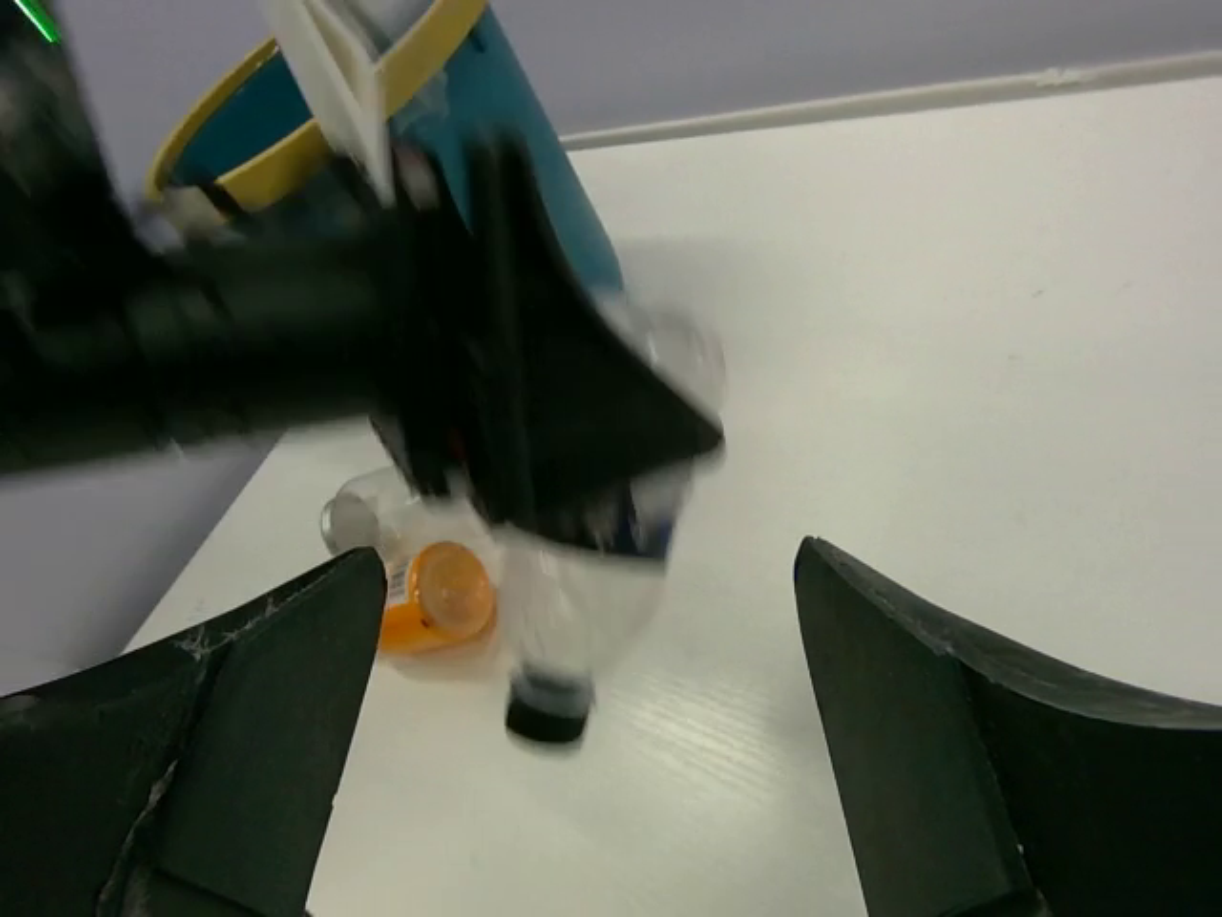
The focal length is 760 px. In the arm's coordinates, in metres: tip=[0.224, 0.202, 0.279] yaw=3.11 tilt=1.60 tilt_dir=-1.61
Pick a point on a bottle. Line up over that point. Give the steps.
Bottle: at (625, 533)
Spot straight below the gripper: (880, 860)
Gap right in the picture ≈ -0.024 m
Gap up in the picture ≈ 0.056 m
Picture right, in the arm's axes = (cos(yaw), sin(yaw)) = (cos(3.11), sin(3.11)) = (-1.000, 0.032)
Picture up, in the arm's axes = (-sin(yaw), cos(yaw)) = (-0.032, -1.000)
Move = gap right × picture right + gap up × picture up = -0.024 × (-1.000, 0.032) + 0.056 × (-0.032, -1.000) = (0.022, -0.057) m
Target = tip + move = (0.224, 0.202) + (0.022, -0.057) = (0.246, 0.145) m
Distance to move = √(0.022² + (-0.057)²) = 0.061 m
Lined up already (within 0.02 m)? 0.061 ≥ 0.02, so no
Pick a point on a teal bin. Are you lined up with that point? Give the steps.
Teal bin: at (455, 85)
Spot straight below the gripper: (880, 860)
Gap right in the picture ≈ -0.091 m
Gap up in the picture ≈ 0.336 m
Picture right, in the arm's axes = (cos(yaw), sin(yaw)) = (cos(3.11), sin(3.11)) = (-1.000, 0.032)
Picture up, in the arm's axes = (-sin(yaw), cos(yaw)) = (-0.032, -1.000)
Move = gap right × picture right + gap up × picture up = -0.091 × (-1.000, 0.032) + 0.336 × (-0.032, -1.000) = (0.080, -0.339) m
Target = tip + move = (0.224, 0.202) + (0.080, -0.339) = (0.304, -0.137) m
Distance to move = √(0.080² + (-0.339)²) = 0.348 m
Lined up (within 0.02 m)? 0.348 ≥ 0.02, so no
